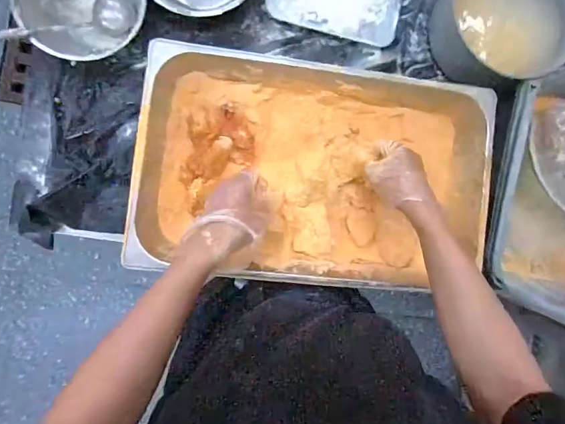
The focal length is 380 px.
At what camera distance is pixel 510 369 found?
0.416m

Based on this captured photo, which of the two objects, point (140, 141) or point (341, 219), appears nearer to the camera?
point (140, 141)

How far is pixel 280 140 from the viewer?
0.662 m

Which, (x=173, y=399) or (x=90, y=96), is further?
(x=90, y=96)

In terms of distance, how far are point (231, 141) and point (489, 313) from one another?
17.70 inches

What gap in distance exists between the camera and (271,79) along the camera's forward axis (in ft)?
1.927

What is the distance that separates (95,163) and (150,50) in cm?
25.0

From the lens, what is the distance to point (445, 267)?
48.5cm

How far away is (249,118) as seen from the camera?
2.157 ft

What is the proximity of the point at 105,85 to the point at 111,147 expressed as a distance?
109mm

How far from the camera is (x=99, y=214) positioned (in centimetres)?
71.0

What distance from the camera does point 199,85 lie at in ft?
2.065

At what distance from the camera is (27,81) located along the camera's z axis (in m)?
0.660

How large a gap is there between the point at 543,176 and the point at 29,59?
880 millimetres

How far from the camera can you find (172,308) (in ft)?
1.469

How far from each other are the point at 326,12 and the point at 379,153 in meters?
0.306

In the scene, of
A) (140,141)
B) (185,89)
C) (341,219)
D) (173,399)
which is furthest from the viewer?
(341,219)

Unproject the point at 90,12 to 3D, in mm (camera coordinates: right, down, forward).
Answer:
(-331, -349, 669)

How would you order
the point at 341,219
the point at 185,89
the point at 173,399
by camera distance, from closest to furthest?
the point at 173,399 → the point at 185,89 → the point at 341,219

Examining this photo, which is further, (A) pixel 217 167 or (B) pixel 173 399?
(A) pixel 217 167

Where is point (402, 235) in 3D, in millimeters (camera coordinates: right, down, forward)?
(216, 41, 675)

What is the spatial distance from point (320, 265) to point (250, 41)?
42.5 centimetres

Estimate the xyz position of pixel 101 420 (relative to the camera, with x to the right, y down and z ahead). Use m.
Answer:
(-0.160, 0.185, 0.380)
